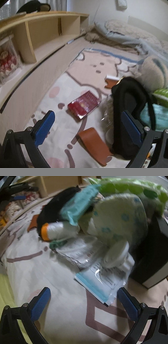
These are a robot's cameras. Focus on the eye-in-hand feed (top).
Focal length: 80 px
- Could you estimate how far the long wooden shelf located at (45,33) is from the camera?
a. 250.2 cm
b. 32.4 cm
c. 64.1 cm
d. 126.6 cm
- c. 64.1 cm
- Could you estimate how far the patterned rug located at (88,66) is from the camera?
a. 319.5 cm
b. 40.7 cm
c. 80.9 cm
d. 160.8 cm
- b. 40.7 cm
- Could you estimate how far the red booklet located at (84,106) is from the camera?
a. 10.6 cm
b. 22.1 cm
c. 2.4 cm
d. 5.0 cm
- b. 22.1 cm
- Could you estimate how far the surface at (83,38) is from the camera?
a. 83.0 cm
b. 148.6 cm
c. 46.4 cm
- a. 83.0 cm
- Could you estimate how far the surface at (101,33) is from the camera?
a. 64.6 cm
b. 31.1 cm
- a. 64.6 cm
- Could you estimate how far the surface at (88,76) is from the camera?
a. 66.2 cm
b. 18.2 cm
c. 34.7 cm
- c. 34.7 cm
